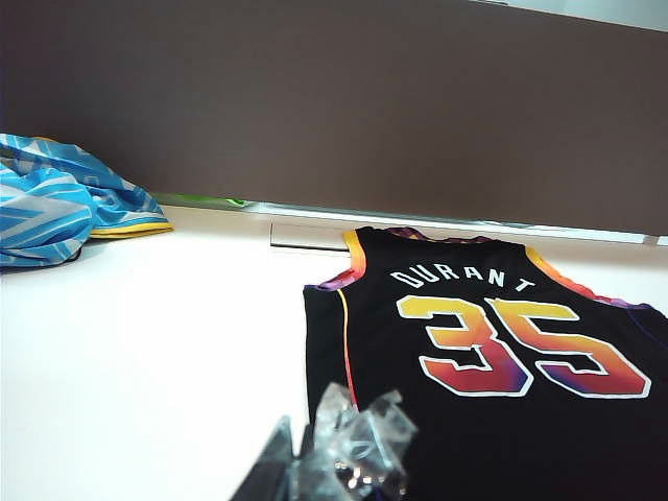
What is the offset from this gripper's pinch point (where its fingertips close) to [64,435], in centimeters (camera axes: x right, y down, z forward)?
(-17.4, 8.3, 21.8)

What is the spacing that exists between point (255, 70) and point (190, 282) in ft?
1.058

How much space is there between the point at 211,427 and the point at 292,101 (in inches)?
19.38

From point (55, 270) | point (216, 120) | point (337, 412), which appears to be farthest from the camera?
point (216, 120)

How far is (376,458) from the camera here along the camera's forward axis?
0.323 meters

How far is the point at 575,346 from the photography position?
497 millimetres

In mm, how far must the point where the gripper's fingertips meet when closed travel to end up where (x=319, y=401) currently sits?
289

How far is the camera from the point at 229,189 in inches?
29.29

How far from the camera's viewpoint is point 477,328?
1.660 ft

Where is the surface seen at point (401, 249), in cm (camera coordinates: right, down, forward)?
(8.5, -0.3, 69.0)

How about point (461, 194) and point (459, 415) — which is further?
point (461, 194)

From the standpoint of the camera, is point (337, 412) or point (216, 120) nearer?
point (337, 412)

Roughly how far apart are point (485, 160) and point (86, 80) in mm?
594

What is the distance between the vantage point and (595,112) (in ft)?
2.406

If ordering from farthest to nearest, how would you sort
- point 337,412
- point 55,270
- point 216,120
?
point 216,120, point 55,270, point 337,412

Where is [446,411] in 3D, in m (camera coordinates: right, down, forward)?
(0.081, 0.126, 0.374)

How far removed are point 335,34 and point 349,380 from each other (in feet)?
1.568

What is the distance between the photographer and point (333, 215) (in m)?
0.789

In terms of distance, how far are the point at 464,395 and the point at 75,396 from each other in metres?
0.301

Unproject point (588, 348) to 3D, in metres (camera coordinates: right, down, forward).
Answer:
(0.255, 0.100, 0.496)

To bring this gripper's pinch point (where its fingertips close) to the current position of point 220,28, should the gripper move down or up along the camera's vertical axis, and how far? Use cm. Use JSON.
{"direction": "up", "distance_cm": 33.6}

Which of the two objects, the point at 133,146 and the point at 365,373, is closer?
the point at 365,373

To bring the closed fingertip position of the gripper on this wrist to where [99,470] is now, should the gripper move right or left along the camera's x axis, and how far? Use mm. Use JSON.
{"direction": "left", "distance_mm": 140}

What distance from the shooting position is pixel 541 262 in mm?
711

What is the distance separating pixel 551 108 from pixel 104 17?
0.641 meters

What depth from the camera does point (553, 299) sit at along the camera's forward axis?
1.963 feet

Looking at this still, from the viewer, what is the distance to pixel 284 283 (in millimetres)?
549
